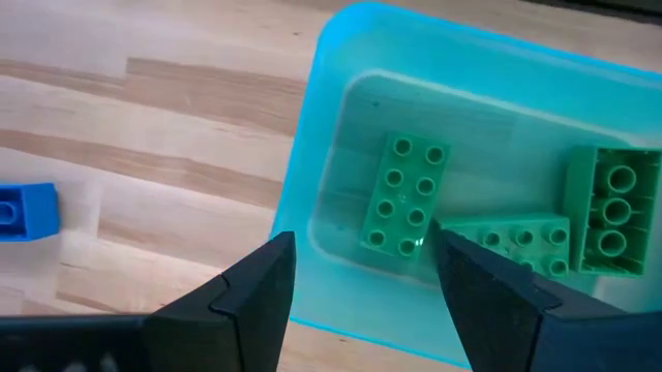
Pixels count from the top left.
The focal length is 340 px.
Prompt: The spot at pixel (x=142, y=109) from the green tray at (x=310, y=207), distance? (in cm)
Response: 11.7

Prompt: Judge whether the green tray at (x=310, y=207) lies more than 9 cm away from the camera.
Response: yes

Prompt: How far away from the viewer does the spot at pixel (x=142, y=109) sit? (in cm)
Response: 20.0

